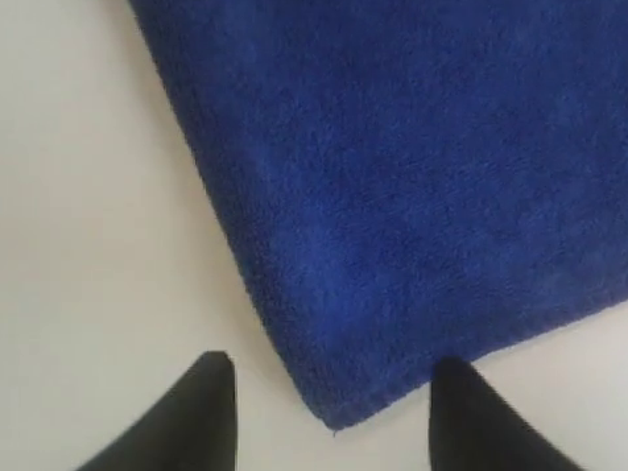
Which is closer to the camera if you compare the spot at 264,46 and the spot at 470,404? The spot at 470,404.
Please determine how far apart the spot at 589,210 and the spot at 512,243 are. 2.4cm.
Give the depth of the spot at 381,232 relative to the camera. 17.0cm.
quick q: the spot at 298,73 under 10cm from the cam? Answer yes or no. No.
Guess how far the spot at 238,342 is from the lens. 17.4cm.
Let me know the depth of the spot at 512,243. 17.6cm.
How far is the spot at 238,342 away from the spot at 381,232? 4.8cm.
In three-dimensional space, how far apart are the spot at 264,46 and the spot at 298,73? 1.1cm.
